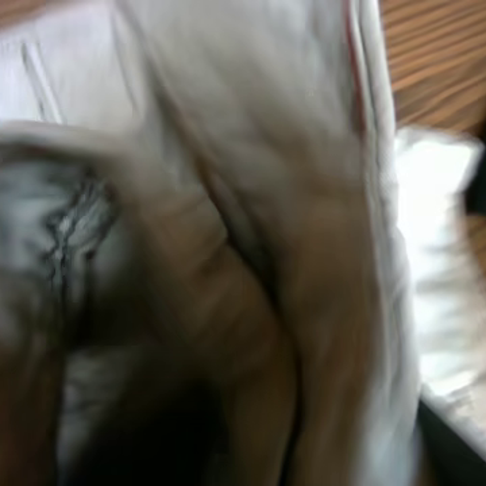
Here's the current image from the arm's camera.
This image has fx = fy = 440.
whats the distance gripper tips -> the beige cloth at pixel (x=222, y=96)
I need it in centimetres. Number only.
10.1
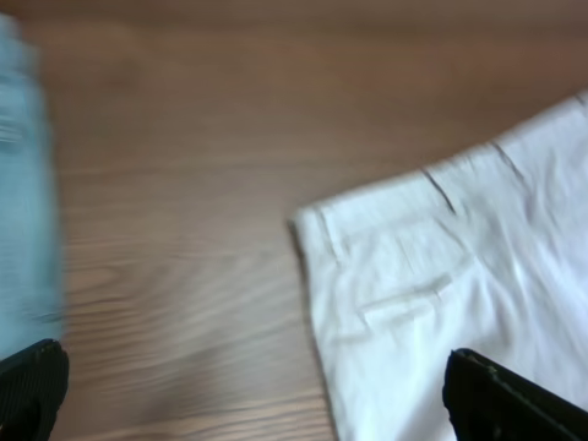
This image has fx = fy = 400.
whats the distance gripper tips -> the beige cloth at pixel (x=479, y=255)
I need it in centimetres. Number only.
38.2
